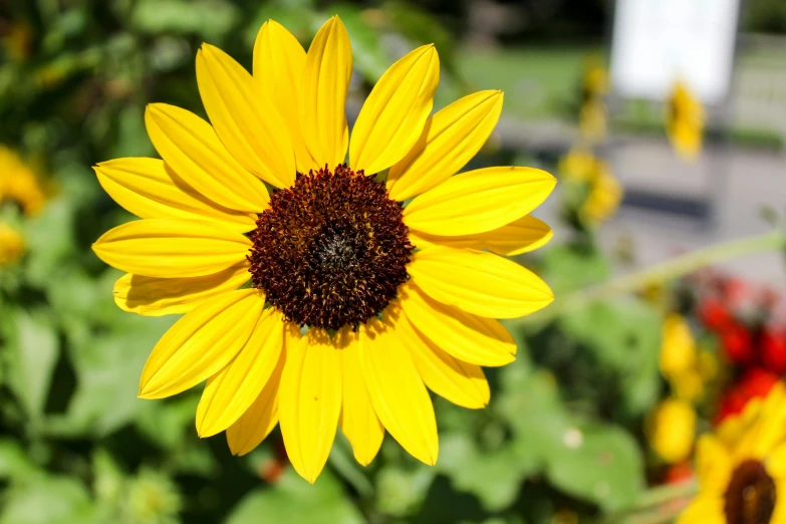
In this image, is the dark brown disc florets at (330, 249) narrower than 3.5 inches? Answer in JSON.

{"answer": true}

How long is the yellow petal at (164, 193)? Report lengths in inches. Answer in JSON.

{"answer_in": 1.6}

